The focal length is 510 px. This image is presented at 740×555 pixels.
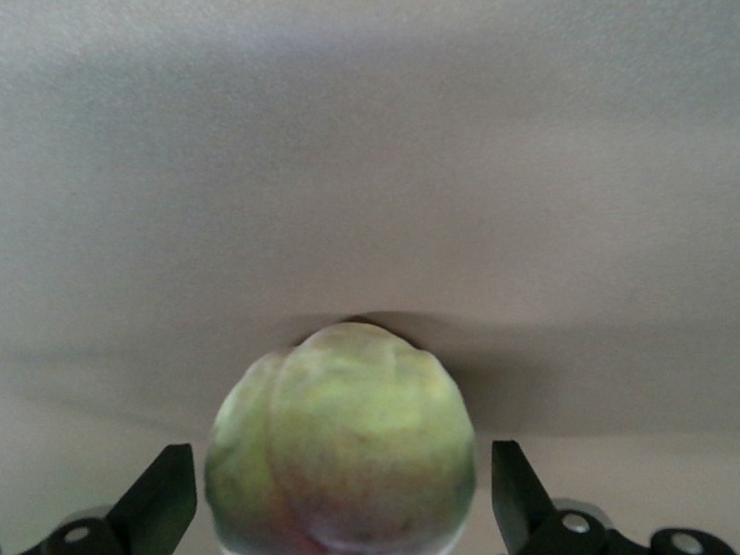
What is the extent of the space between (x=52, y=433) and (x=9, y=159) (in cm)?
11.9

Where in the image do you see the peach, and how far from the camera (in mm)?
[340,463], 125 mm

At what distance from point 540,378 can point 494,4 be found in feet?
0.37

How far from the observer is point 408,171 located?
142mm

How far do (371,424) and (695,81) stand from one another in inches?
4.58

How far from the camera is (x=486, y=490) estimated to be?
0.619 feet

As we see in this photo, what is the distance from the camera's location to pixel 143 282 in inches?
6.74

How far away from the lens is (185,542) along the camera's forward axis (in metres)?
0.23

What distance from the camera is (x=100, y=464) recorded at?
8.63 inches

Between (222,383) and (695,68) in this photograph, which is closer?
(695,68)

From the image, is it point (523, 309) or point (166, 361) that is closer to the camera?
point (523, 309)

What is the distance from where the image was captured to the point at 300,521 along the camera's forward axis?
12.6cm

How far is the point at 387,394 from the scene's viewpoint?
5.26 inches

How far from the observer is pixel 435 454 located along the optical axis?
5.14 inches

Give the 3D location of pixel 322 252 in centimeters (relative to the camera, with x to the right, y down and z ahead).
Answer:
(-1.5, -0.8, 15.8)

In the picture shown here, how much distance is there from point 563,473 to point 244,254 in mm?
136

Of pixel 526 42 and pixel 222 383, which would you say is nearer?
pixel 526 42

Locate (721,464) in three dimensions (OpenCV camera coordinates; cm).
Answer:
(11.8, 6.3, 16.7)
